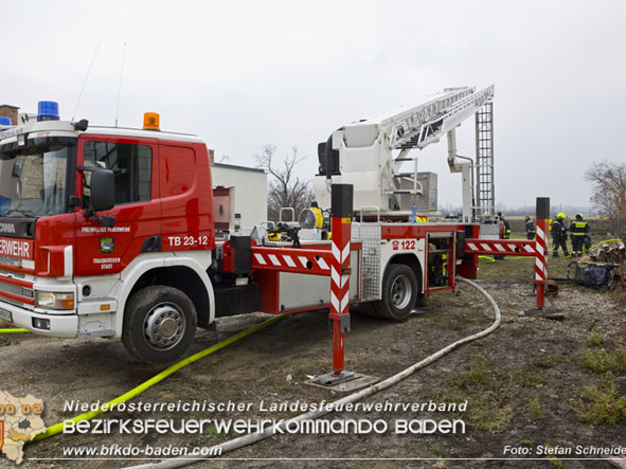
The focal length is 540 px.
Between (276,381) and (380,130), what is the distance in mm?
4984

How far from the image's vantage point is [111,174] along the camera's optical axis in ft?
16.7

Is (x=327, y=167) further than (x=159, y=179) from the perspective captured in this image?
Yes

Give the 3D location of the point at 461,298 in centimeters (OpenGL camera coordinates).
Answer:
(305, -131, -1124)

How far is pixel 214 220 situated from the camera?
21.8ft

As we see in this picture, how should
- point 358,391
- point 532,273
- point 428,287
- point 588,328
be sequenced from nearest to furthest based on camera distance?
point 358,391
point 588,328
point 428,287
point 532,273

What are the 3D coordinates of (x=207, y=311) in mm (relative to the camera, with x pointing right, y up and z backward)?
(-1217, -888, -6213)

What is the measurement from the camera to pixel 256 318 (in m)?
9.31

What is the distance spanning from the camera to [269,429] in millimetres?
4220

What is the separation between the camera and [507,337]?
745 cm

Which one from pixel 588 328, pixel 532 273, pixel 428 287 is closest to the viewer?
pixel 588 328

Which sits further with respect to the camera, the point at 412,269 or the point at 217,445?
the point at 412,269

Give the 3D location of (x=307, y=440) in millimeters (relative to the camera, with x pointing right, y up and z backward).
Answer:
(-41, -1591, -4184)

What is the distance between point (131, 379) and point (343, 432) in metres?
2.58

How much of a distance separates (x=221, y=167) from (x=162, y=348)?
630 inches

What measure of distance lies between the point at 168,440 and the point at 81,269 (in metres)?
1.96

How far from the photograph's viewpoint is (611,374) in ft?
18.1

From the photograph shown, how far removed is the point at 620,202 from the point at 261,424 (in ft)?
96.4

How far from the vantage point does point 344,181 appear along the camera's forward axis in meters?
9.25

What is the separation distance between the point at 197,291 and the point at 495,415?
11.3ft

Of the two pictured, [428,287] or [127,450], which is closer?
[127,450]

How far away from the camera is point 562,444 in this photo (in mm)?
3995

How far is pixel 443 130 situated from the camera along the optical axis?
10392 millimetres
